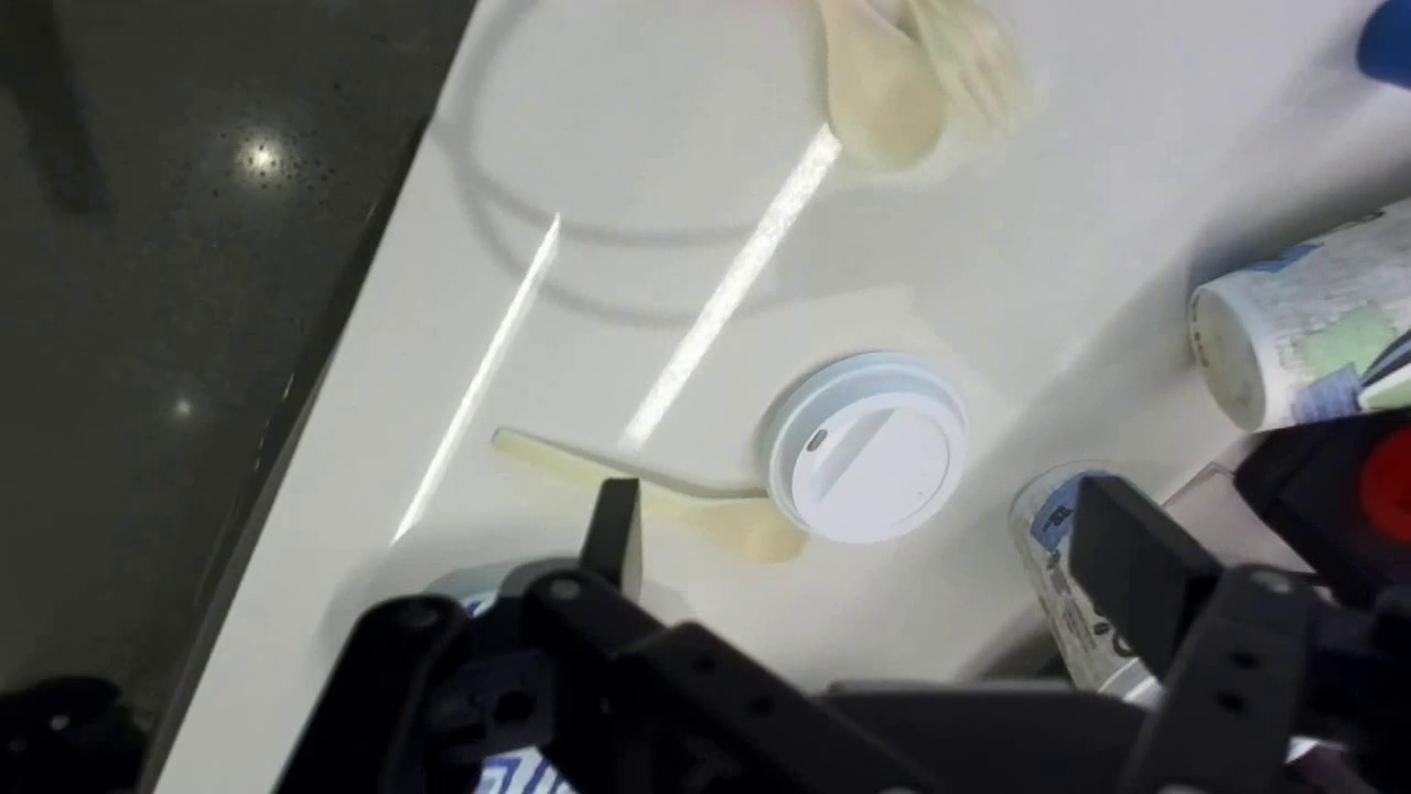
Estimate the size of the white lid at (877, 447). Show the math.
True size ≈ 9.2 cm
Endpoints: (763, 447), (963, 447)
Size in the image = 963 - 763 = 200 px
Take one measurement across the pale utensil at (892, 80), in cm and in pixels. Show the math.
True size ≈ 3.7 cm
Endpoints: (828, 88), (937, 76)
Size in the image = √((937 - 828)² + (88 - 76)²) = 110 px
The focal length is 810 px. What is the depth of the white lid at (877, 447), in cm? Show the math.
Distance = focal length × true size / size in the image = 810 × 9.2 / 200 = 37.3 cm
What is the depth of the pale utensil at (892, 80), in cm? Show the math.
Distance = focal length × true size / size in the image = 810 × 3.7 / 110 = 27.2 cm
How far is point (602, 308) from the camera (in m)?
0.302
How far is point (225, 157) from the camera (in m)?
1.126
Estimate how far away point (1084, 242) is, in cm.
31.0
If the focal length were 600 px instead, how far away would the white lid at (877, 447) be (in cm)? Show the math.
Distance = focal length × true size / size in the image = 600 × 9.2 / 200 = 27.6 cm
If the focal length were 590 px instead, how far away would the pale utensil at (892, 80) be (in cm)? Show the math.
Distance = focal length × true size / size in the image = 590 × 3.7 / 110 = 19.8 cm
